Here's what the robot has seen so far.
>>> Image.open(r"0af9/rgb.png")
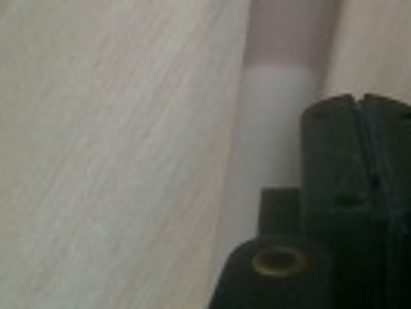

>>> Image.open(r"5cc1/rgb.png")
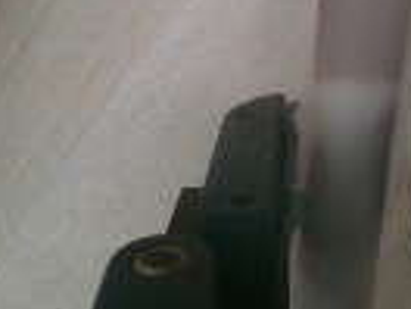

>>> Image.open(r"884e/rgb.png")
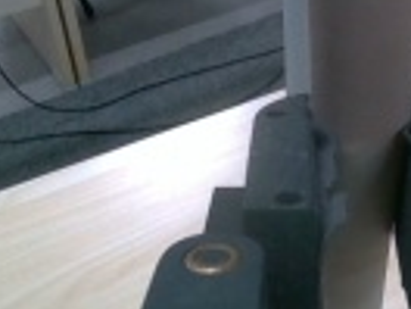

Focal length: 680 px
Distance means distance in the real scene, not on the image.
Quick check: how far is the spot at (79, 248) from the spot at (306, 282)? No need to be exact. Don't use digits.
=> Three hundred eighty-eight millimetres
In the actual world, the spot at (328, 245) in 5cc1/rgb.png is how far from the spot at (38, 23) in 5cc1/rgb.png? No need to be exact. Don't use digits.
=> Sixty-five millimetres
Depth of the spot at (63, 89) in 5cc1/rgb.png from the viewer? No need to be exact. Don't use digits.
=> One hundred twenty-two millimetres
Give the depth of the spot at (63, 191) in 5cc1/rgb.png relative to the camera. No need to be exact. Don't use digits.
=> One hundred twenty-two millimetres
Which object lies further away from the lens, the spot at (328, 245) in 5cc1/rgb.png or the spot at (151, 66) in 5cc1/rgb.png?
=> The spot at (151, 66) in 5cc1/rgb.png
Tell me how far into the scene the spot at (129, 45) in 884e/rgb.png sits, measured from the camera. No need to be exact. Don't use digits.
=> One thousand seven hundred eighty-six millimetres
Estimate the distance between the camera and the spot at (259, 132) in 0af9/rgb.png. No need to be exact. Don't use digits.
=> One hundred twenty-nine millimetres
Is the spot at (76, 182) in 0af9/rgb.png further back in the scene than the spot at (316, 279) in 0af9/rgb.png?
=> Yes
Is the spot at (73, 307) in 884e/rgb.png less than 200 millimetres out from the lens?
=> No
